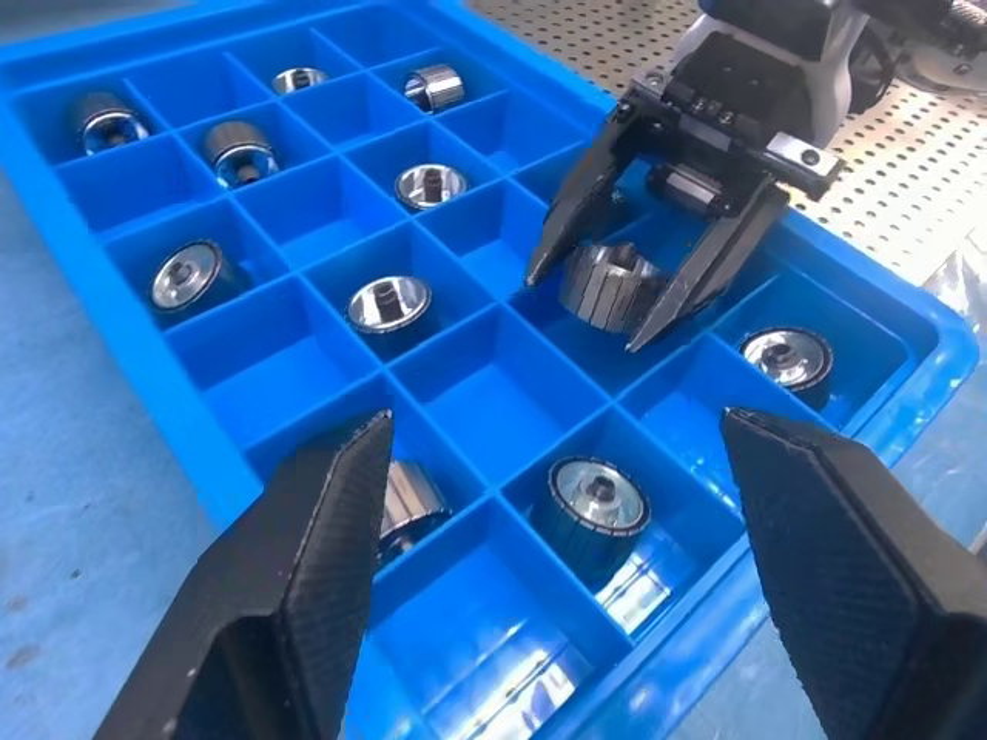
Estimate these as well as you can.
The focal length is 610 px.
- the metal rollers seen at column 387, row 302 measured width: 0.032 metres.
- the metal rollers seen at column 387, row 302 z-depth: 0.244 metres.
